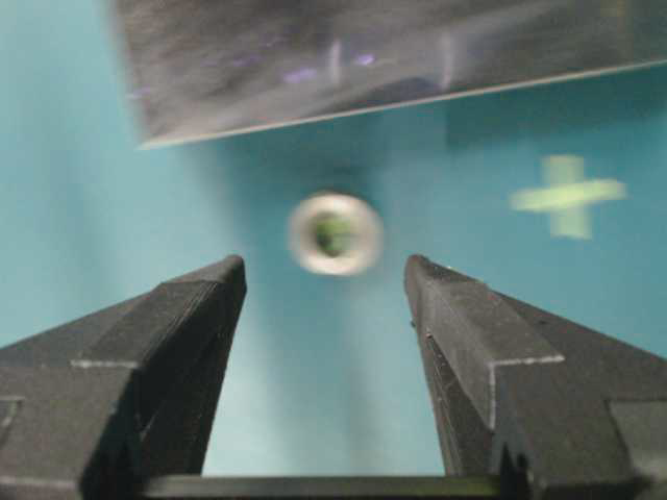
<question>How much more distant from the viewpoint is point (589, 150) than point (571, 385)?</question>
<answer>Approximately 0.116m.</answer>
<question>How much distance separates the camera from the teal worktop near (314, 417)?</question>
<answer>Approximately 0.230m.</answer>
<question>Straight-line distance, the washer near (334, 232) to the teal worktop near (314, 417)?</question>
<answer>Approximately 0.065m.</answer>
